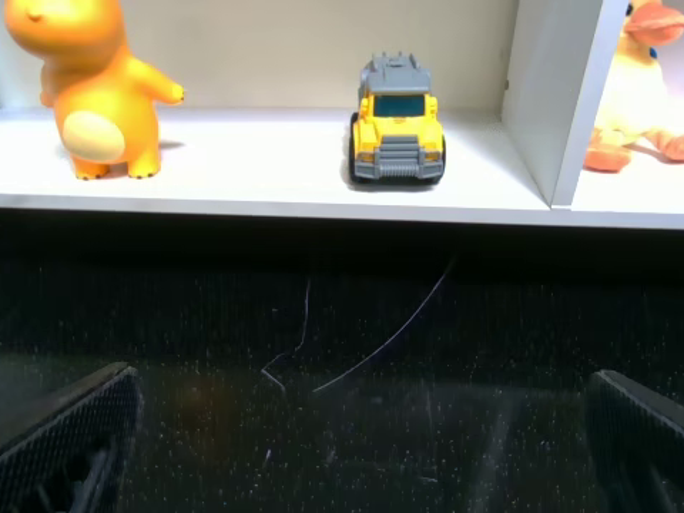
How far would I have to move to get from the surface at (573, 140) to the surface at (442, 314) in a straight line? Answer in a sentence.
distance from the surface at (573, 140) to the surface at (442, 314) is roughly 152 mm

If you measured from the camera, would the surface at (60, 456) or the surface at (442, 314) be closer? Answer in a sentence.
In the comparison between the surface at (60, 456) and the surface at (442, 314), the closer to the camera is the surface at (60, 456).

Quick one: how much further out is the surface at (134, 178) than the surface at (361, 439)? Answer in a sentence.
Measured from the camera, the surface at (134, 178) sits behind the surface at (361, 439) by 63 mm.

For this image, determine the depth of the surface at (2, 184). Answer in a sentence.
The surface at (2, 184) lies at roughly 327 mm from the camera.

